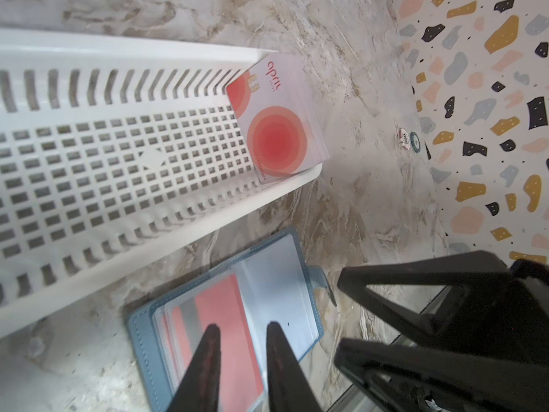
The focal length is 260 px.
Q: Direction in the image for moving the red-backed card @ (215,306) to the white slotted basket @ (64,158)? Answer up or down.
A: up
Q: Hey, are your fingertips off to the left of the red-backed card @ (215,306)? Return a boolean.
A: False
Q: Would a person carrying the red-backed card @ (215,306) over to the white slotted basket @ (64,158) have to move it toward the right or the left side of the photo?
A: left
